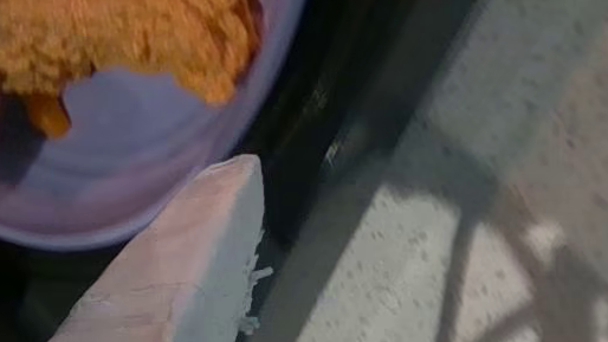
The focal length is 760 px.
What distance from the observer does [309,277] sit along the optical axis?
261mm

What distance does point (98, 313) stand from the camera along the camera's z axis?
95 millimetres

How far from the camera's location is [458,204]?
223mm

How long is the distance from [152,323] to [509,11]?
147 millimetres

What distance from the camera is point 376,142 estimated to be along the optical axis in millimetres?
236

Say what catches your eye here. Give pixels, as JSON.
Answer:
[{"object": "plate", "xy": [125, 126]}]

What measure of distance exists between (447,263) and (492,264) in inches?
0.60

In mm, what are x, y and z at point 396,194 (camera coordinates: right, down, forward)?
(29, 7, 235)

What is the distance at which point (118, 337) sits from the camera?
0.090m

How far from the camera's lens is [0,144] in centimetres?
22.8

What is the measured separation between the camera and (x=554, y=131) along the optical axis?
20.2 cm

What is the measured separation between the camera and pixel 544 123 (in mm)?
203

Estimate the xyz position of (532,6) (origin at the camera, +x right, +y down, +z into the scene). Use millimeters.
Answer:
(61, -44, 200)

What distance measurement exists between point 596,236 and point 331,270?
0.300 feet
